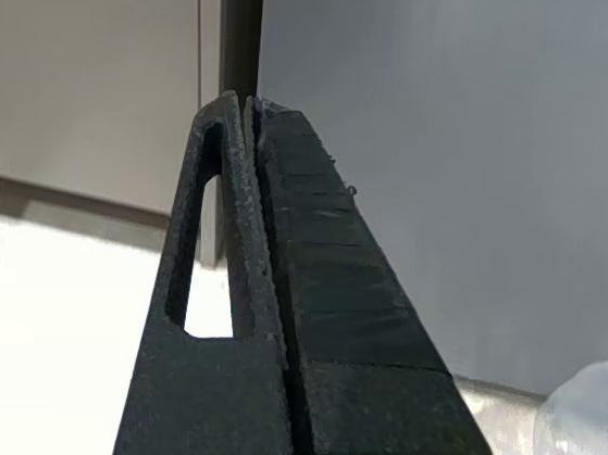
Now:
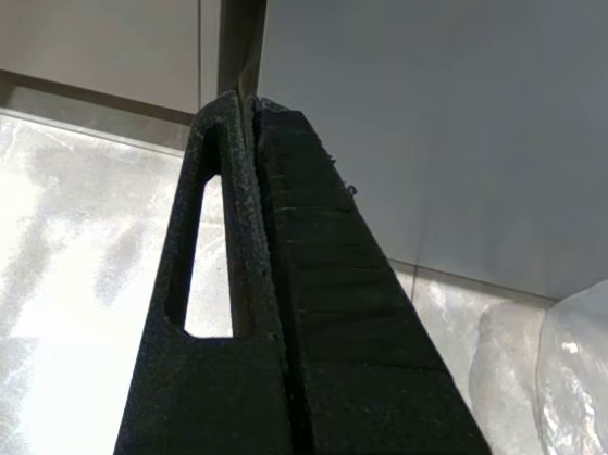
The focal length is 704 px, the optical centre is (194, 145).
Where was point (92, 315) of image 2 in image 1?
[95, 415]
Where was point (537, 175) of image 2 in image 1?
[503, 256]
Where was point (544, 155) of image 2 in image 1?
[505, 235]
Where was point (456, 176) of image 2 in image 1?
[431, 261]
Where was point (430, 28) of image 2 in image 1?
[391, 117]
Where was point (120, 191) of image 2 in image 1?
[123, 293]
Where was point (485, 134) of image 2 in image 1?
[451, 216]
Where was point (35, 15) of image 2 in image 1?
[53, 126]
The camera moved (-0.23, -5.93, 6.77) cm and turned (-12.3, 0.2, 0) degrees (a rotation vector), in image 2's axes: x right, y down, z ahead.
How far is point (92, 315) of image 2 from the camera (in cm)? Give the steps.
Same point in image 1: (95, 415)
Lens distortion: small
Corrected for the turn = (95, 415) rotated by (12.3, -0.2, 0) degrees = (98, 253)
Disparity in y = 253 - 315 = -62 px
Pixels from centre = 253 - 145 = 108 px
Depth = (focal length * move down - pixels from centre * move ahead) / disparity = (704 * (-5.93) - 108 * 6.77) / (-62) = (-4174.72 - 731.16) / (-62) = -4905.88 / (-62) = 79.1 cm
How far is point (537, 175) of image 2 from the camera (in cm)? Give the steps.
Same point in image 1: (503, 256)
Lens distortion: small
Corrected for the turn = (503, 256) rotated by (12.3, -0.2, 0) degrees = (497, 104)
Disparity in y = 104 - 175 = -71 px
Pixels from centre = 104 - 145 = -41 px
Depth = (focal length * move down - pixels from centre * move ahead) / disparity = (704 * (-5.93) - (-41) * 6.77) / (-71) = (-4174.72 - (-277.57)) / (-71) = -3897.15 / (-71) = 54.9 cm
